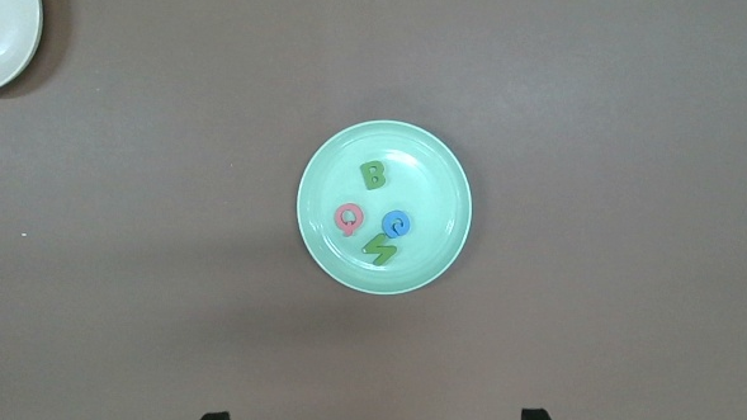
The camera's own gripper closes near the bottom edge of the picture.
Input: In the camera on the hand, the mint green plate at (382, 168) is how much up or down from the gripper center line in mm?
Output: 96 millimetres up.
Input: Let me know the depth of the mint green plate. Use mm.
Output: Around 571 millimetres.
